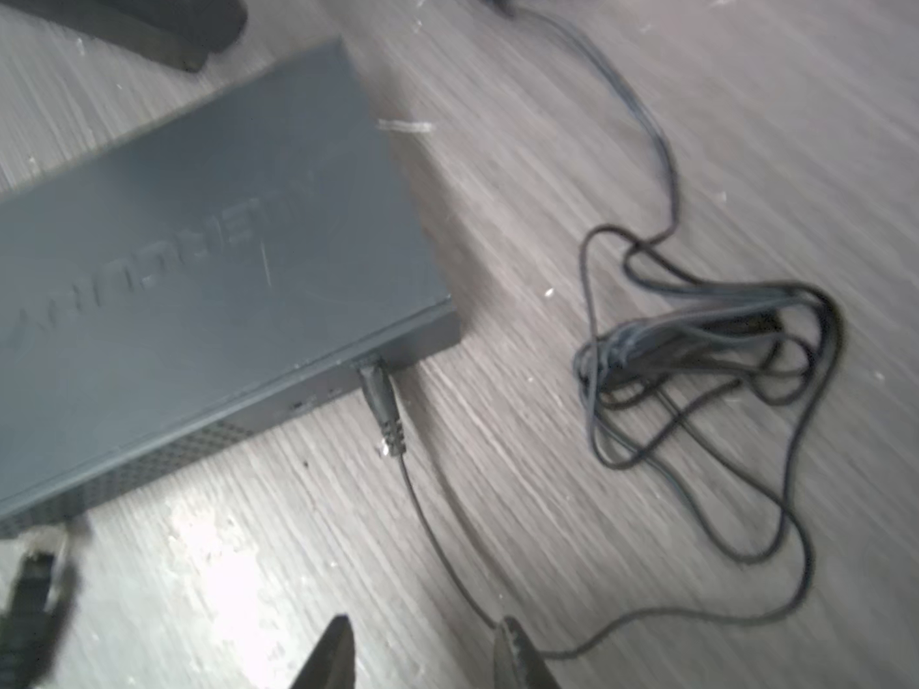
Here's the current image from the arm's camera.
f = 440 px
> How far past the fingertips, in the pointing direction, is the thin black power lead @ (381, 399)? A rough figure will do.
0.05 m in the pointing direction.
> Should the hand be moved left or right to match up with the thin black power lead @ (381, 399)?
From what I can see, left.
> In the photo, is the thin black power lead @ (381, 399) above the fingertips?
Yes.
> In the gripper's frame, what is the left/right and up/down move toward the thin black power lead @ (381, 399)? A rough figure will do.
It's 0.01 m left and 0.03 m up.
